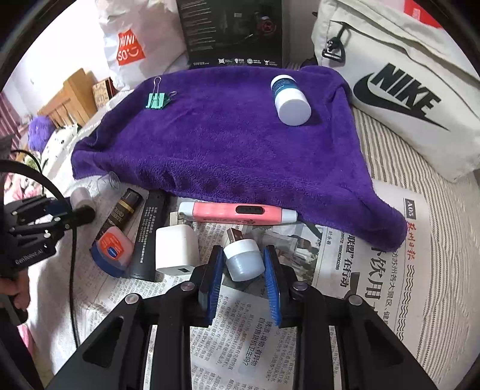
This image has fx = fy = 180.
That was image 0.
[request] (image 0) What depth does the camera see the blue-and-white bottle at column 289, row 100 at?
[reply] 0.160 m
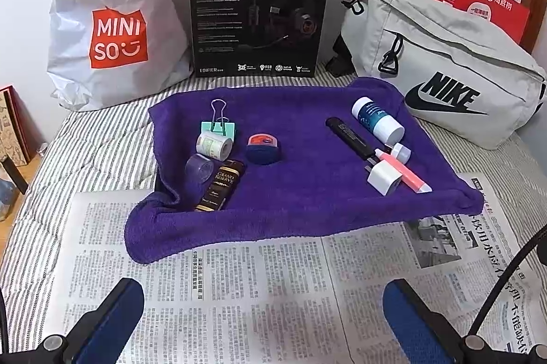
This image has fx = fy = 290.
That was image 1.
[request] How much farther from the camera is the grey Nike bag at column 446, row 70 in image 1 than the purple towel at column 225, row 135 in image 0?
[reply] 0.154 m
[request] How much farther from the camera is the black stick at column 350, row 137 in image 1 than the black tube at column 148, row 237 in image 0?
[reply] 0.220 m
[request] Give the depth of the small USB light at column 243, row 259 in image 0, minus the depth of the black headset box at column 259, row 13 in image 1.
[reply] -0.273 m
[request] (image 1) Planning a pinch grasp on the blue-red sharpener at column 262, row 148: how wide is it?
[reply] 0.039 m
